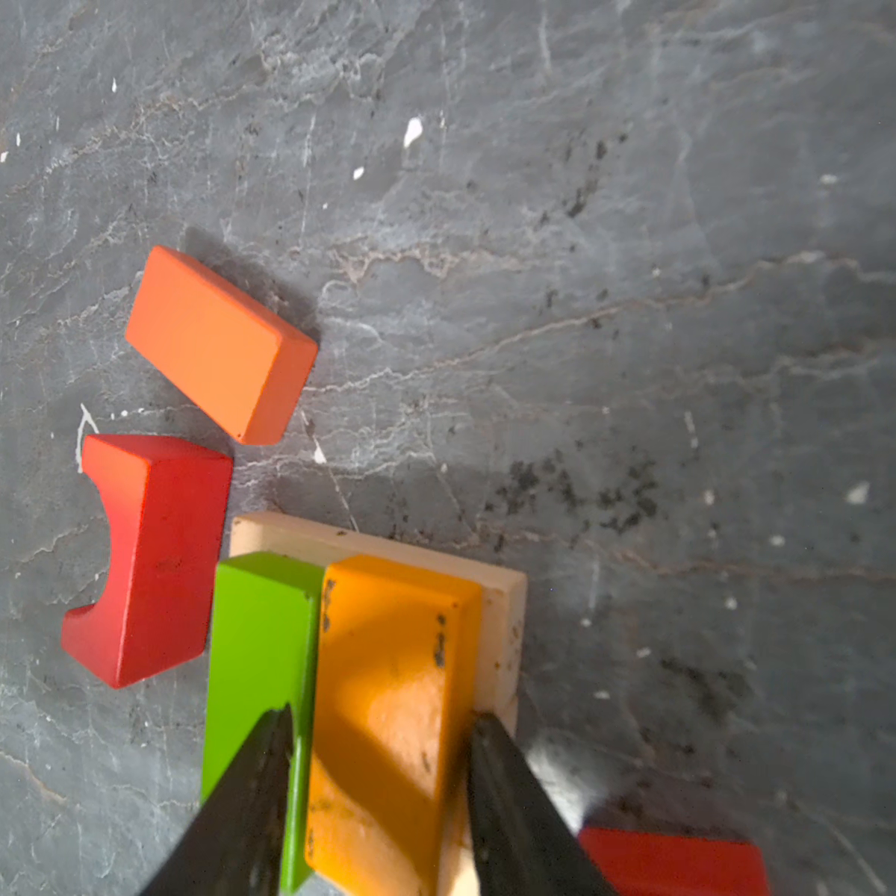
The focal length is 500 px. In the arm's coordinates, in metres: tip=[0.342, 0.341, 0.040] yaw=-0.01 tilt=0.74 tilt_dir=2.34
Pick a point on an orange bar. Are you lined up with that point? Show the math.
Orange bar: pixel (396, 620)
Going straight down, the gripper lands at: (374, 736)
Error right in the image ≈ 0.007 m
Error up in the image ≈ 0.022 m
Image right, in the arm's axes = (cos(yaw), sin(yaw)) = (cos(-0.01), sin(-0.01)) = (1.000, -0.010)
Image up, in the arm's axes = (-sin(yaw), cos(yaw)) = (0.010, 1.000)
Move = error right · image right + error up · image up = 0.007 · (1.000, -0.010) + 0.022 · (0.010, 1.000) = (0.007, 0.022) m
Target = tip + move = (0.342, 0.341) + (0.007, 0.022) = (0.349, 0.363) m
Length of the move = √(0.007² + 0.022²) = 0.023 m
Lined up (within 0.02 m)? 0.023 ≥ 0.02, so no
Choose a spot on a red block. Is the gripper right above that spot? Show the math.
Red block: pixel (670, 857)
Going straight down, the gripper lands at: (374, 736)
Error right in the image ≈ 0.048 m
Error up in the image ≈ -0.017 m
Image right, in the arm's axes = (cos(yaw), sin(yaw)) = (cos(-0.01), sin(-0.01)) = (1.000, -0.010)
Image up, in the arm's axes = (-sin(yaw), cos(yaw)) = (0.010, 1.000)
Move = error right · image right + error up · image up = 0.048 · (1.000, -0.010) + (-0.017) · (0.010, 1.000) = (0.048, -0.017) m
Target = tip + move = (0.342, 0.341) + (0.048, -0.017) = (0.390, 0.324) m
Length of the move = √(0.048² + (-0.017)²) = 0.051 m
Lined up (within 0.02 m)? 0.051 ≥ 0.02, so no
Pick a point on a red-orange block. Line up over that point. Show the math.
Red-orange block: pixel (221, 346)
Going straight down, the gripper lands at: (374, 736)
Error right in the image ≈ -0.053 m
Error up in the image ≈ 0.077 m
Image right, in the arm's axes = (cos(yaw), sin(yaw)) = (cos(-0.01), sin(-0.01)) = (1.000, -0.010)
Image up, in the arm's axes = (-sin(yaw), cos(yaw)) = (0.010, 1.000)
Move = error right · image right + error up · image up = -0.053 · (1.000, -0.010) + 0.077 · (0.010, 1.000) = (-0.052, 0.078) m
Target = tip + move = (0.342, 0.341) + (-0.052, 0.078) = (0.290, 0.419) m
Length of the move = √((-0.052)² + 0.078²) = 0.094 m
Already lined up (within 0.02 m)? 0.094 ≥ 0.02, so no
